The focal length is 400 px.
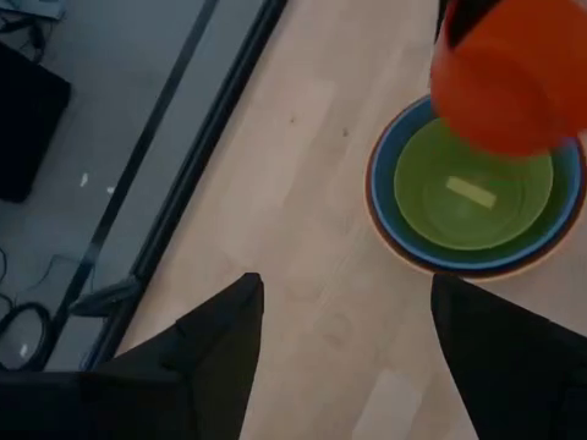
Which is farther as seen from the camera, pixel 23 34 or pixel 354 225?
pixel 23 34

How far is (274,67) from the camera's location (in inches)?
20.02

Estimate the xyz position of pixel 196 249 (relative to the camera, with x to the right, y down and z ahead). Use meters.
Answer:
(-0.117, 0.037, 0.489)

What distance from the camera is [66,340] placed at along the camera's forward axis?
1.487m

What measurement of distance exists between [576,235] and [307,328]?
26.3cm

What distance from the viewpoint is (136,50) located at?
69.26 inches

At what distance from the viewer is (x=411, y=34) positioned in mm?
441

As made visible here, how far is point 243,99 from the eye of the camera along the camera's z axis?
0.516m

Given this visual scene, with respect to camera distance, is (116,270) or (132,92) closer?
(116,270)

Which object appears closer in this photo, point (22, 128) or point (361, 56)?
point (361, 56)

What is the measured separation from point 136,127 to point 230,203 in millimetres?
1330

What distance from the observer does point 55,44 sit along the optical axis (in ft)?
6.614

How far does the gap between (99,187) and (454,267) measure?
1.630 m

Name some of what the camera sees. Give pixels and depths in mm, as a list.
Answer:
- green bowl [473,183]: 345 mm

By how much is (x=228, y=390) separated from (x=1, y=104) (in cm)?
201.8

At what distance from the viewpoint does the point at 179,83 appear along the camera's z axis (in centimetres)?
160.1

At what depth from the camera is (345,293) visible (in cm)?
39.9

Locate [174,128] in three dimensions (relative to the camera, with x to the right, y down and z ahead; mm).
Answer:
(-457, -351, 1557)
